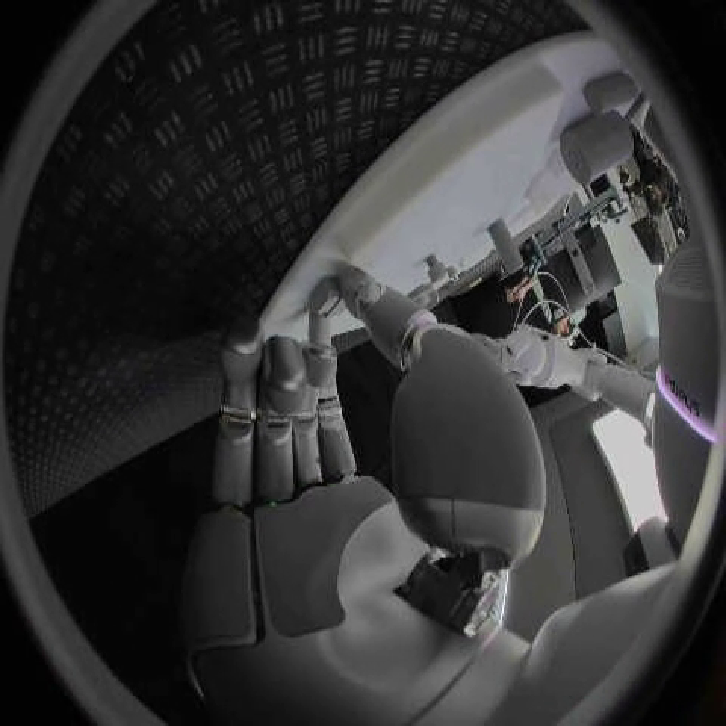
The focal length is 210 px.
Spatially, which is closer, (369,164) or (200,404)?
(369,164)

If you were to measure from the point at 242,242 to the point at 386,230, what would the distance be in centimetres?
5.4

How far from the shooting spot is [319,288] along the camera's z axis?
116 mm

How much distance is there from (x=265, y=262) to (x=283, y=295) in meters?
0.02

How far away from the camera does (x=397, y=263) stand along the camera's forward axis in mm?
111

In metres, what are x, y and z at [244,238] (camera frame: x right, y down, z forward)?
(-0.040, -0.036, 0.061)

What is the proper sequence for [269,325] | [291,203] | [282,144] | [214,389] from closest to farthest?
[282,144] → [291,203] → [269,325] → [214,389]

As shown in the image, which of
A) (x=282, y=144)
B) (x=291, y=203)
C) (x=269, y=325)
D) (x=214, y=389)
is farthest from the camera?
(x=214, y=389)

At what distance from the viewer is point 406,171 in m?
0.06

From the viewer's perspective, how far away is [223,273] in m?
0.07

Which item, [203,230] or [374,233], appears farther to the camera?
[374,233]

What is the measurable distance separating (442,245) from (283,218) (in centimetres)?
10.8

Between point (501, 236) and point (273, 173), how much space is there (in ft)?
0.54

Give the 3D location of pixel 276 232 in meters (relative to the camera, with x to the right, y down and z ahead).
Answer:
(-0.031, -0.040, 0.069)

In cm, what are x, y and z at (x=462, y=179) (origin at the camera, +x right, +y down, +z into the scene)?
(4.1, -5.7, 6.1)

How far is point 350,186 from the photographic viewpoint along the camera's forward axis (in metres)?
0.07

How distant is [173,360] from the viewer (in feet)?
0.29

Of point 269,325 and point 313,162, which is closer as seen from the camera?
point 313,162

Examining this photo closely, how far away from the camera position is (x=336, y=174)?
0.199 ft

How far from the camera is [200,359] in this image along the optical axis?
109mm

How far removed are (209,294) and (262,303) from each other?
0.113ft

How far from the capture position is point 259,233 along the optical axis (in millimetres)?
64

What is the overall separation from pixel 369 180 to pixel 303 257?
0.135 ft
